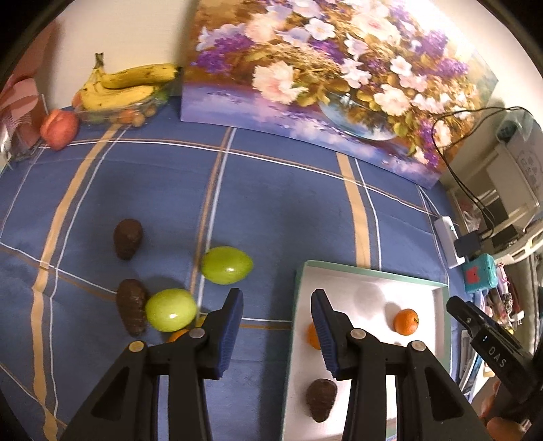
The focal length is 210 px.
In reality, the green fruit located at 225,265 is four centimetres wide.
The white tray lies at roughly twenty-five centimetres from the camera.
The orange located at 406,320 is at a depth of twenty-two centimetres.
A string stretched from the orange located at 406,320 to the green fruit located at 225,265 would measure twenty-four centimetres.
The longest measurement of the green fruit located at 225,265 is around five centimetres.
